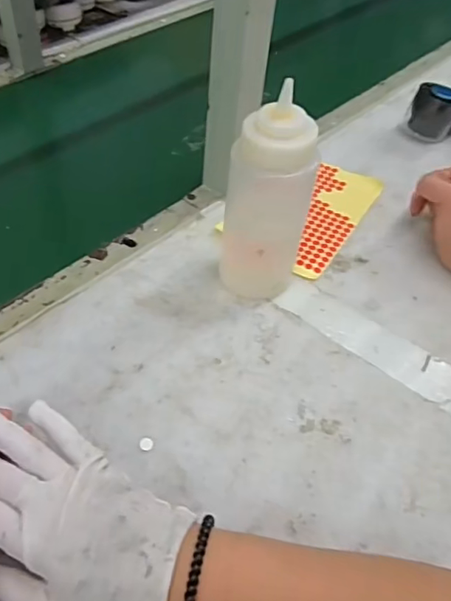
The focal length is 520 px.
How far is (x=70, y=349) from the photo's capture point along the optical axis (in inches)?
17.01

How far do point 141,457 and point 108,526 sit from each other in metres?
0.084

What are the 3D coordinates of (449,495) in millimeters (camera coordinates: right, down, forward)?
(147, 130, 387)

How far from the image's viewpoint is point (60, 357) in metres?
0.426

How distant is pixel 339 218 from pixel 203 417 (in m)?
0.287

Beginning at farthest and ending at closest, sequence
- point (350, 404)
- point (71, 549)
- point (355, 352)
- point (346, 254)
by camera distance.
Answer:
point (346, 254), point (355, 352), point (350, 404), point (71, 549)

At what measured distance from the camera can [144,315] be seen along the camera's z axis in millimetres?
468

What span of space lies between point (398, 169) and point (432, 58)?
1.334ft

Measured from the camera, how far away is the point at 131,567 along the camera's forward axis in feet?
0.941

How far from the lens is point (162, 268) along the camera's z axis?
510 mm

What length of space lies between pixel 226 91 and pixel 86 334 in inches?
10.73

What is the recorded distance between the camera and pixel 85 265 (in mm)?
515

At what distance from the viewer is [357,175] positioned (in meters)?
0.631

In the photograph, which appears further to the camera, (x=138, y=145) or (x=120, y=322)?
(x=138, y=145)

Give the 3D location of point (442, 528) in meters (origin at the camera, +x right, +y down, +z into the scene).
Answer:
(0.136, 0.146, 0.373)

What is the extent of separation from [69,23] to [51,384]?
0.788 metres

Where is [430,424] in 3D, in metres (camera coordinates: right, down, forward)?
(0.150, 0.091, 0.426)

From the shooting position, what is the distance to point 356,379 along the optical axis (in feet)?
1.457

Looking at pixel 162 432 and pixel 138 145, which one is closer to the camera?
pixel 162 432

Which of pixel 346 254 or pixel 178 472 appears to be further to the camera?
pixel 346 254

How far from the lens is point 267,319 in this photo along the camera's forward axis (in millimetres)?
476

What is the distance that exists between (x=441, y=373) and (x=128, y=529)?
283 millimetres

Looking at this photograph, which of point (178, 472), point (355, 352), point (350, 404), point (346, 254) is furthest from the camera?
point (346, 254)
